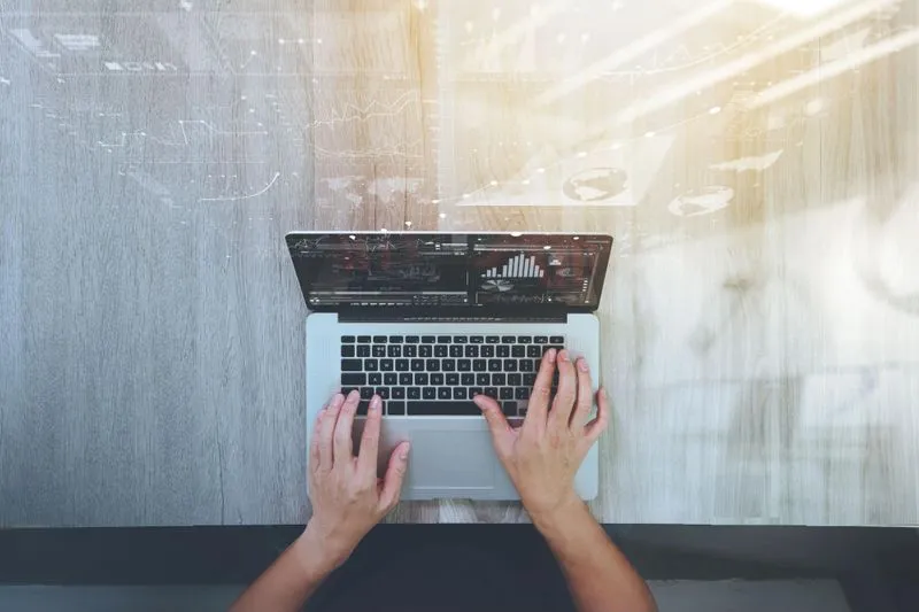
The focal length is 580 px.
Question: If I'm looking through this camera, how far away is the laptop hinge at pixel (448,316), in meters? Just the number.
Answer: 0.723

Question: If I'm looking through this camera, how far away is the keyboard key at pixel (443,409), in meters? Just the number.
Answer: 0.716

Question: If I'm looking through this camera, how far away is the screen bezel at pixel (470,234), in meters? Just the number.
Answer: 0.686

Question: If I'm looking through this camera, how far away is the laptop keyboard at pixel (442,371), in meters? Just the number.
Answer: 0.719

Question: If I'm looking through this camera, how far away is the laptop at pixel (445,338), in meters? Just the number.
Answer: 0.720

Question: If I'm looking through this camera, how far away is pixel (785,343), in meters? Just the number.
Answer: 0.734

